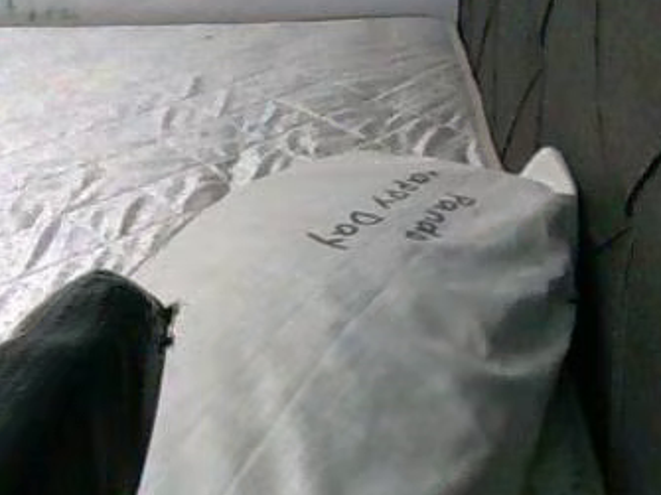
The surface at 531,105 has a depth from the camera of 77 centimeters.
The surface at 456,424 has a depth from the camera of 42 centimeters.
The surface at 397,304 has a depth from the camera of 47 centimeters.
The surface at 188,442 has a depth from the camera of 38 centimeters.
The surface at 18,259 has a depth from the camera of 84 centimeters.
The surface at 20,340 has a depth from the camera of 8 centimeters.
